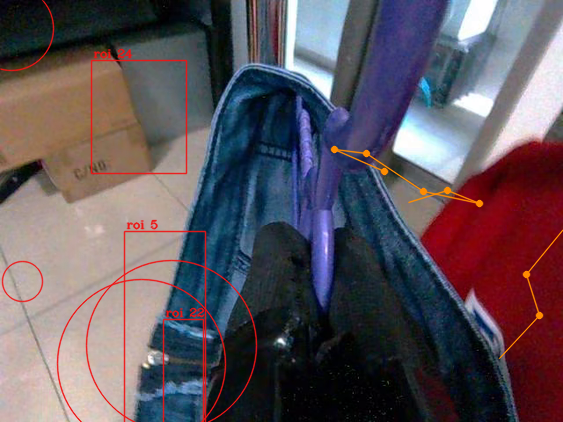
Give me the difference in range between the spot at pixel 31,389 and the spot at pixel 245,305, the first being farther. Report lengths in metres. 0.717
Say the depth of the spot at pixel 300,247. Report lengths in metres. 0.076
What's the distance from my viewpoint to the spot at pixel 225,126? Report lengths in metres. 0.162
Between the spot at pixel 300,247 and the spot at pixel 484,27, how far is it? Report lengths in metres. 1.133
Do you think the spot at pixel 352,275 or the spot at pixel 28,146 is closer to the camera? spot at pixel 352,275
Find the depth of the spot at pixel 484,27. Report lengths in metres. 0.943
